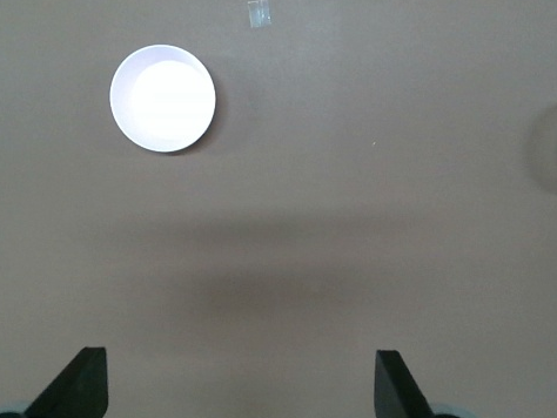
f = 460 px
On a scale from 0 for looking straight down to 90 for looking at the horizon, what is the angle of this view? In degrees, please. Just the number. 13
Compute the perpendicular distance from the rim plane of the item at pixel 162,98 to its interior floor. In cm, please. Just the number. 2.3
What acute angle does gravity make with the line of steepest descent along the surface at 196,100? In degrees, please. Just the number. 85
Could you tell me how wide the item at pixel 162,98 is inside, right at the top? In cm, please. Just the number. 11.4
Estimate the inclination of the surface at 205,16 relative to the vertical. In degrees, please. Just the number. 90
